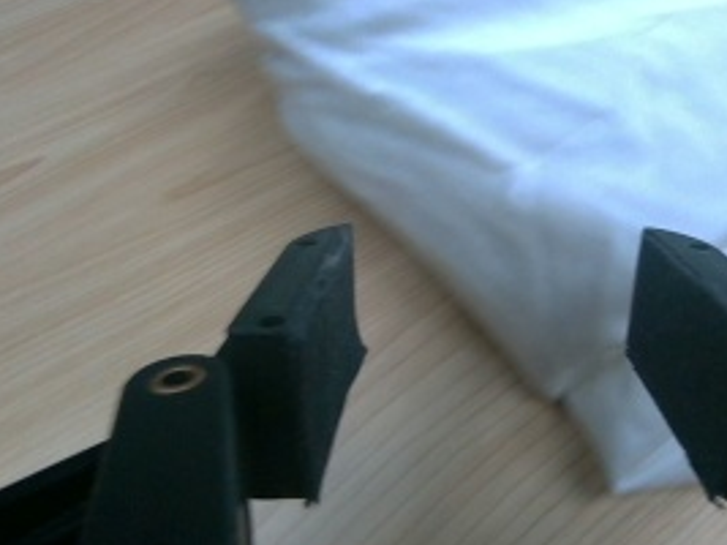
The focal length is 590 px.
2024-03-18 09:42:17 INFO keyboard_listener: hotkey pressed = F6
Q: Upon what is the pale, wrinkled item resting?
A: It is resting on a light-coloured surface with a wood grain.
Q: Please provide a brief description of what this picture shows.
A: The picture shows a pale, wrinkled piece of fabric lying on a light wood-grain surface, with the dark jaws of a gripper in the foreground.
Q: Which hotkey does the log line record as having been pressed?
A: The log line records that the hotkey F6 was pressed.
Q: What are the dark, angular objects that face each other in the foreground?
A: They are the jaws of a gripper.
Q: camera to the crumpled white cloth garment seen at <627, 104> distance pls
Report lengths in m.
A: ~0.155 m.
